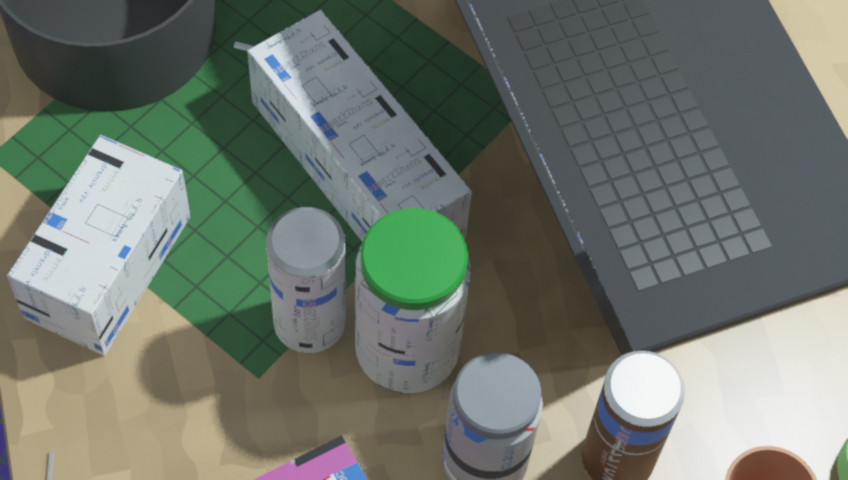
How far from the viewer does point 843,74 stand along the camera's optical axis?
55.14 inches

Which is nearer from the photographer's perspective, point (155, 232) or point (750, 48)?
point (155, 232)

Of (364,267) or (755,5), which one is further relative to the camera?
(755,5)

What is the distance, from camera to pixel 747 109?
1.367m

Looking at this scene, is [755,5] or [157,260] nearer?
[157,260]

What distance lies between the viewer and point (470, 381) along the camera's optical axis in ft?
3.685

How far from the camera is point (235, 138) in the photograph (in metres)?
1.351

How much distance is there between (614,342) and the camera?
4.202 ft

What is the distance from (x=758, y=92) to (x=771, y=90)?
1.1cm

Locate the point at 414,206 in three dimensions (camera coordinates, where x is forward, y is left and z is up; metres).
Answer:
(1.243, 0.007, 0.024)

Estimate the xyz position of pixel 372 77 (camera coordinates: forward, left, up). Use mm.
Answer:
(1293, 39, 122)

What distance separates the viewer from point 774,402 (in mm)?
1263

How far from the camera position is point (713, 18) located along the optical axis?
1.407 meters

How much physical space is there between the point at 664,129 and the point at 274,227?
356 millimetres

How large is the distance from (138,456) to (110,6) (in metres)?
0.389

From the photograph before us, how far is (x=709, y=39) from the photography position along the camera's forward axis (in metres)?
1.397

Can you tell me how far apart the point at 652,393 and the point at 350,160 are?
293 mm
